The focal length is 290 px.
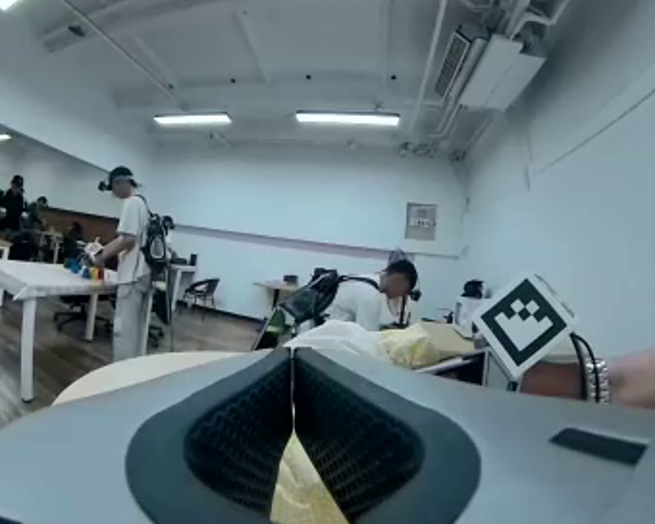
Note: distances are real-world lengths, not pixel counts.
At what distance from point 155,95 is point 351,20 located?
13.050ft

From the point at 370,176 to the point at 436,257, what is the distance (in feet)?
6.325

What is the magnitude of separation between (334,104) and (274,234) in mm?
2683

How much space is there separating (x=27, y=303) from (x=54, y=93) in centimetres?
422.7

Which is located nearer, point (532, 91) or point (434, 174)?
point (532, 91)

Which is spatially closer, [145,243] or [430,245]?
[145,243]

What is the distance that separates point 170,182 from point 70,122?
2.602m

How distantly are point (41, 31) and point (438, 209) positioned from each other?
742.7cm

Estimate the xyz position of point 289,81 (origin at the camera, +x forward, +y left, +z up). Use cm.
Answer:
(387.2, 53.1, 273.8)

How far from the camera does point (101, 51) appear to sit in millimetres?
2957

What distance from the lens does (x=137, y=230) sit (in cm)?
189.1

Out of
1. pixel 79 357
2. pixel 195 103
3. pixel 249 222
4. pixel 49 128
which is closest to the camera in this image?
pixel 79 357

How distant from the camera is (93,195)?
5.337 m

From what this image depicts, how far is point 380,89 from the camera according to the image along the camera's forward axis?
380.1cm

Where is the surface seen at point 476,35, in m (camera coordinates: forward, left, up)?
(2.000, -1.410, 1.933)

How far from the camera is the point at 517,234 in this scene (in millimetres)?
3276

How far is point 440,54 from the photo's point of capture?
2.979m

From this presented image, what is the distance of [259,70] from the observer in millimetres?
3632

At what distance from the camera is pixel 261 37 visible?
2962mm

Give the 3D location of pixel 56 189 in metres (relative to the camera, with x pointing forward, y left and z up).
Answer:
(5.046, 6.382, 1.456)

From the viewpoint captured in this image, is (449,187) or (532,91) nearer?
(532,91)

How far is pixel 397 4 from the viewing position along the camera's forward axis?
234.6cm

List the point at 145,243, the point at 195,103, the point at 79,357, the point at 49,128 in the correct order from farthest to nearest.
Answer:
the point at 195,103
the point at 49,128
the point at 79,357
the point at 145,243
